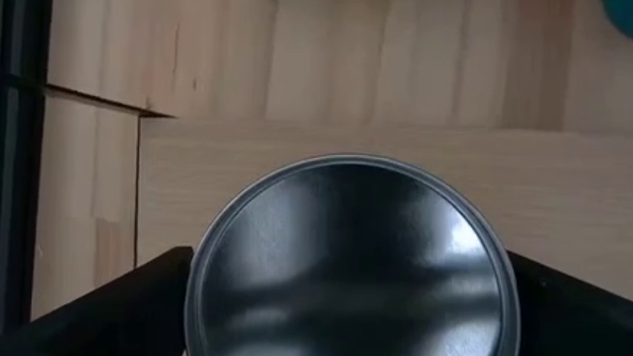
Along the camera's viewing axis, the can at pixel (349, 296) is 9 centimetres out.
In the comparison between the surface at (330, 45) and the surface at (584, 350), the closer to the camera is the surface at (584, 350).
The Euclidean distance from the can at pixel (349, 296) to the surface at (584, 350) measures 4 centimetres.
